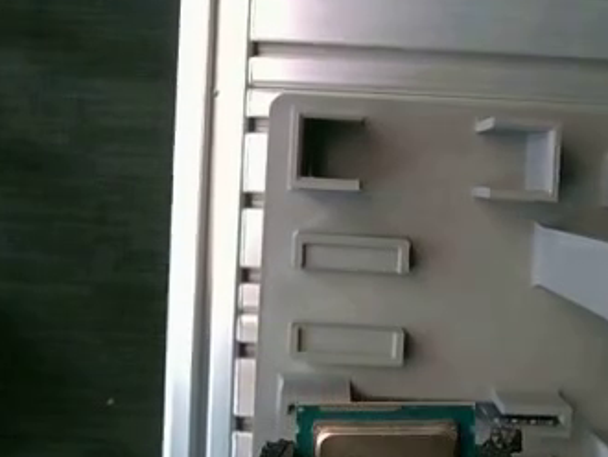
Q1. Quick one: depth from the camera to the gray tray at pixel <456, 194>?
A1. 38 cm.

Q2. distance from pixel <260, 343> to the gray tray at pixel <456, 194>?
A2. 13 cm.

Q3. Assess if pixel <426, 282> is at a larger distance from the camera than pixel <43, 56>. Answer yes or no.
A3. No.

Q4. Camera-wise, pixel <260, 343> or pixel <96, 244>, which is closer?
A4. Pixel <260, 343>.

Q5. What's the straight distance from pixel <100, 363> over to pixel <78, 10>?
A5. 60 cm.

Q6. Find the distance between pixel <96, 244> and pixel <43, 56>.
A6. 33 cm.

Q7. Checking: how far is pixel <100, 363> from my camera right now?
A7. 126 cm.

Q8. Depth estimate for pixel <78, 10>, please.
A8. 122 cm.

